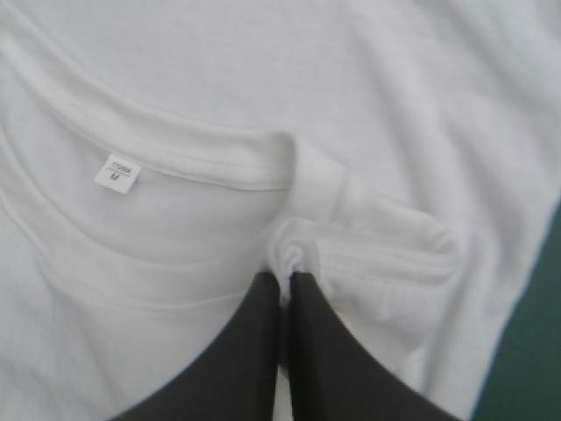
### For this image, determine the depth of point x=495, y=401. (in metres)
0.177 metres

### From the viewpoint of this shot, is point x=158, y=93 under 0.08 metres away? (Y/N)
N

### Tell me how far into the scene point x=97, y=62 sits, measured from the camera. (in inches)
7.9 inches

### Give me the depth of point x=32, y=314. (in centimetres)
21.2 centimetres

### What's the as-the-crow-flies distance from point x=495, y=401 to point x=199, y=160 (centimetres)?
15.9 centimetres

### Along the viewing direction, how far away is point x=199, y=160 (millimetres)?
193 millimetres

